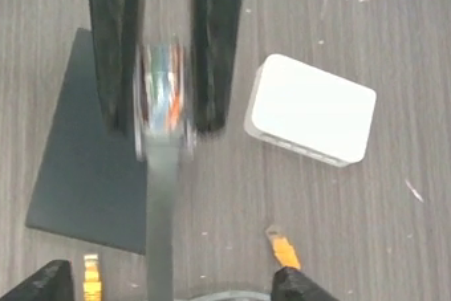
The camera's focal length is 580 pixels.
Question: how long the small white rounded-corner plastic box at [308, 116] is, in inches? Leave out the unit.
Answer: 4.2

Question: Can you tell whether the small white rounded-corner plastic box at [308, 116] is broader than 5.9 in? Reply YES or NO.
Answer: NO

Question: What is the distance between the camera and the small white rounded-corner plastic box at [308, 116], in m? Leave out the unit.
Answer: 0.480

